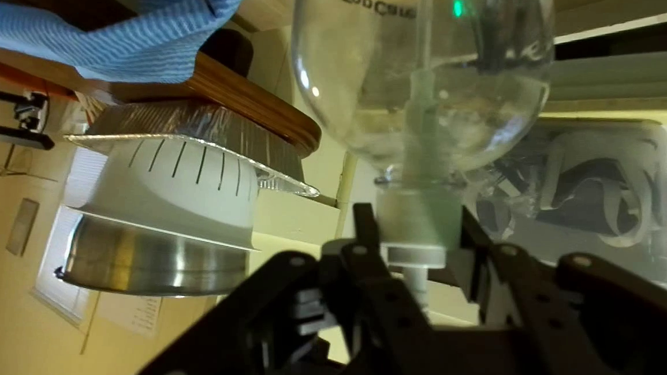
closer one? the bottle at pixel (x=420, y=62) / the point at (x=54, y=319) the bottle at pixel (x=420, y=62)
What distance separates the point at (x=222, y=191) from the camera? 534 millimetres
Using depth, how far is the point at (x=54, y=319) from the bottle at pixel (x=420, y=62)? 2820 millimetres
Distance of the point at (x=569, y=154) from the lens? 691 millimetres
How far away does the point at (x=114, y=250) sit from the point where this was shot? 479 millimetres
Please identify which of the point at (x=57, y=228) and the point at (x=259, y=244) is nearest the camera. the point at (x=259, y=244)
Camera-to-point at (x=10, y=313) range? 2633 millimetres
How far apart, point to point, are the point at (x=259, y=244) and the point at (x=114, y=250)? 316 millimetres
